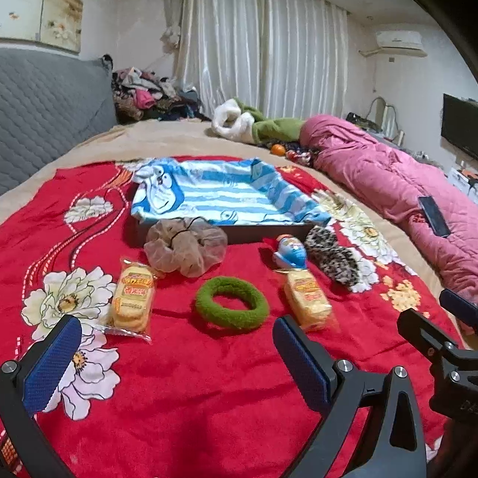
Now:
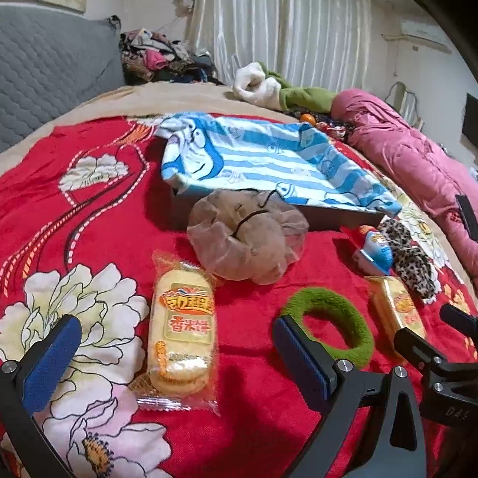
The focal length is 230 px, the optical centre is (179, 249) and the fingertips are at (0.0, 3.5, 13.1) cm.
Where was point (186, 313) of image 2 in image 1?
[134, 286]
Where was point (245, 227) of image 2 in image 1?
[175, 240]
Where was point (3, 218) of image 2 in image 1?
[25, 239]
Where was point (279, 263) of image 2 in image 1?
[197, 262]
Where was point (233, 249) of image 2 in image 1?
[166, 254]
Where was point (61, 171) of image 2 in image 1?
[65, 208]
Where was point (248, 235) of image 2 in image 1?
[175, 245]
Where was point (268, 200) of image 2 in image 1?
[192, 223]
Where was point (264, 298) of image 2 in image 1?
[191, 285]
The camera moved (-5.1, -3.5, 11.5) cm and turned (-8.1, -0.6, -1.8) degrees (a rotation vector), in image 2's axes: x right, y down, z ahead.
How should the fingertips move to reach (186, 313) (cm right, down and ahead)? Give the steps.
In image 1: (134, 286)
Lens distortion: small
Without the rotation = (134, 286) rotated by (8.1, 0.6, 1.8) degrees = (136, 252)
Parallax in y = 252 − 313 = -61 px
Pixels from centre = 252 − 249 = 3 px
Depth = (focal length × move down − pixels from centre × move ahead) / parallax = (230 × (-3.5) − 3 × 11.5) / (-61) = (-805 − 34.5) / (-61) = -839.5 / (-61) = 13.8 cm
Right of the camera = (x − centre x) × depth / focal length = (186 − 179) × 13.8 / 230 = 0.4 cm
Down from the camera = (y − centre y) × depth / focal length = (313 − 249) × 13.8 / 230 = 3.8 cm
Offset = (right, down, depth) − fingertips = (0.4, 3.8, 13.8) − (0.0, 3.5, 13.1) = (0.4, 0.3, 0.7) cm
Between the fingers? maybe
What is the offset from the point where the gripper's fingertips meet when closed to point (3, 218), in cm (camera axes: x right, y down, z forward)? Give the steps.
In image 1: (25, 239)
Lens distortion: too large to triangulate
Depth by eye ≈ 20.9 cm
Right of the camera ≈ -20.6 cm
Down from the camera ≈ -3.7 cm
Offset = (right, down, depth) − fingertips = (-20.6, -3.7, 20.9) − (0.0, 3.5, 13.1) = (-20.6, -7.2, 7.8) cm
Between the fingers? no
